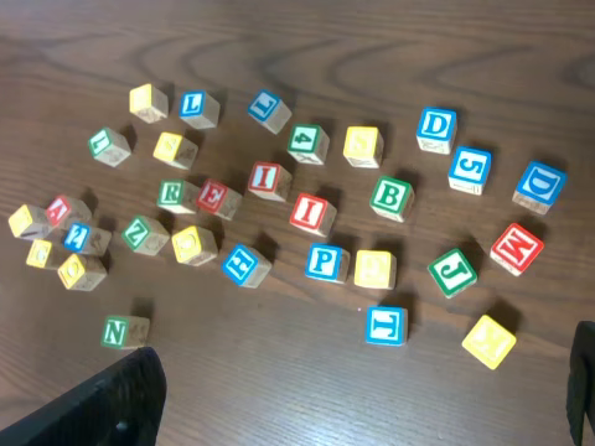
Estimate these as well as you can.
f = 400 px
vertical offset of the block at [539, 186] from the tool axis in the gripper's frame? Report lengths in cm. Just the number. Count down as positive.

3.8

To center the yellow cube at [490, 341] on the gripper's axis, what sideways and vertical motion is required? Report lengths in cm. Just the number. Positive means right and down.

[10.4, 14.0]

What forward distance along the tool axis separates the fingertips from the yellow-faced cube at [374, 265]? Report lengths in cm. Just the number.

22.7

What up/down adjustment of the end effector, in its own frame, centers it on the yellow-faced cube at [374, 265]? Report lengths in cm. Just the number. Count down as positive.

10.7

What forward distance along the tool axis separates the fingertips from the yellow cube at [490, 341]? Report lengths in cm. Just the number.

17.0

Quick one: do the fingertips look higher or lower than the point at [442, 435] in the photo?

higher

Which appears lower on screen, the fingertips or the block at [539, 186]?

the fingertips

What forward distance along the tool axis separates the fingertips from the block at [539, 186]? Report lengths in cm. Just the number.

23.5

